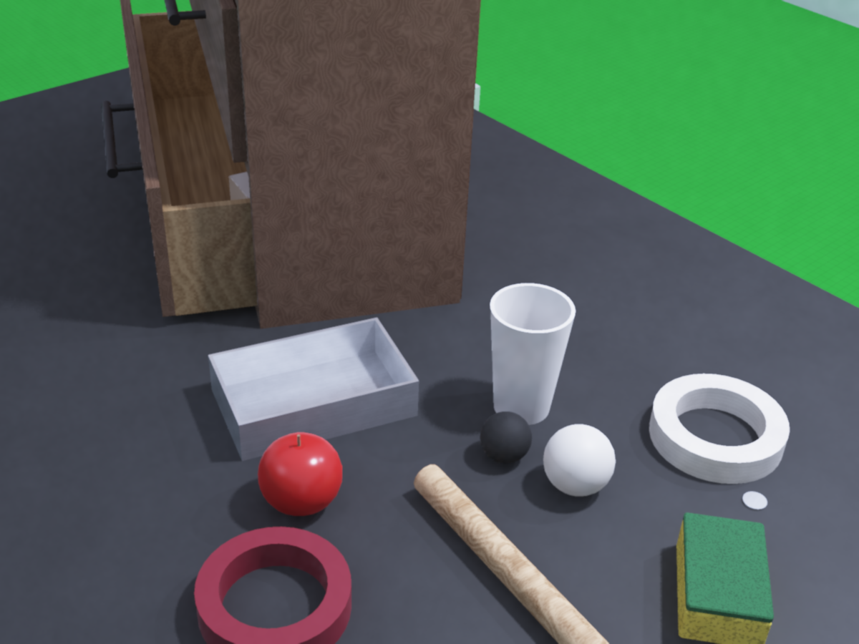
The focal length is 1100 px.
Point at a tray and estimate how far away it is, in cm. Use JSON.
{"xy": [311, 382], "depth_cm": 98.8}
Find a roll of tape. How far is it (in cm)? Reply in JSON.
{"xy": [266, 554], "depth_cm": 81.1}
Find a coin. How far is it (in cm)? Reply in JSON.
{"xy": [754, 501], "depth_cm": 88.9}
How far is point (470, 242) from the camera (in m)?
1.19
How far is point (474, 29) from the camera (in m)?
0.93
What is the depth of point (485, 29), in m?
4.09
